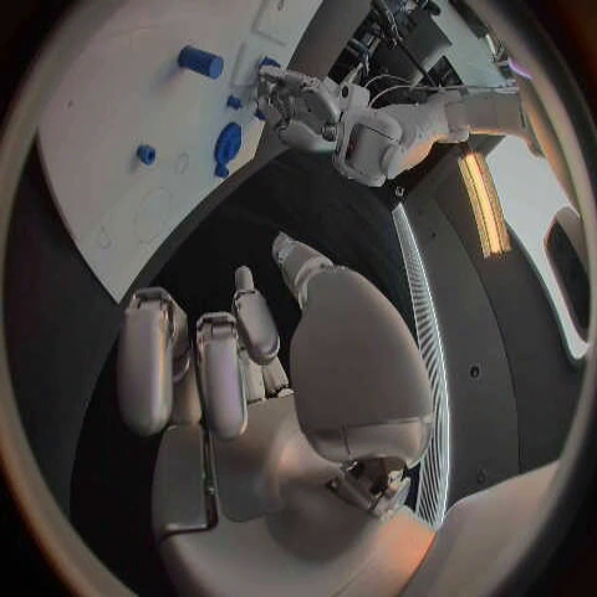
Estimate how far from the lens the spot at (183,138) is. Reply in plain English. Its depth is about 0.132 m.
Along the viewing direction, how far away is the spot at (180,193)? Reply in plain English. Around 0.188 m.
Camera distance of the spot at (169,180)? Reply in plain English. 0.151 m or so.
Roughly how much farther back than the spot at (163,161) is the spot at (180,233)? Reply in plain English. It's 0.126 m deeper.
